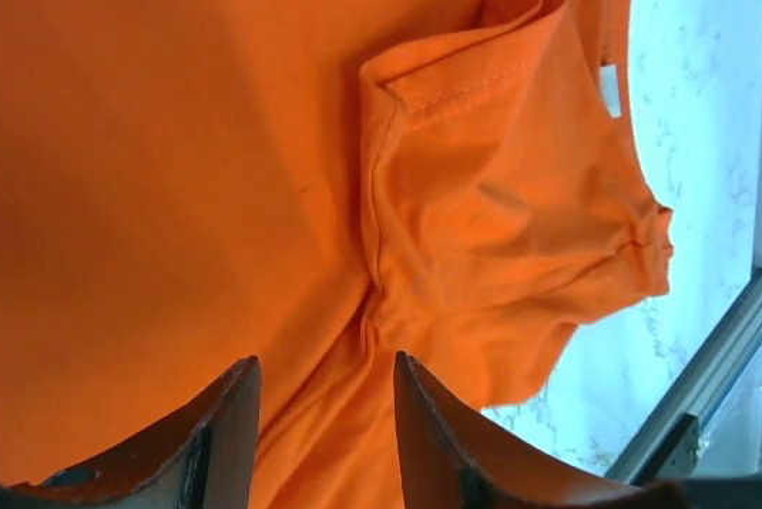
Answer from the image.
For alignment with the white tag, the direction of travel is right.
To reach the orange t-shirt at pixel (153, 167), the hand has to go left.
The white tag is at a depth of 27.1 centimeters.
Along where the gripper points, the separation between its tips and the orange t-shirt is 4.5 centimeters.
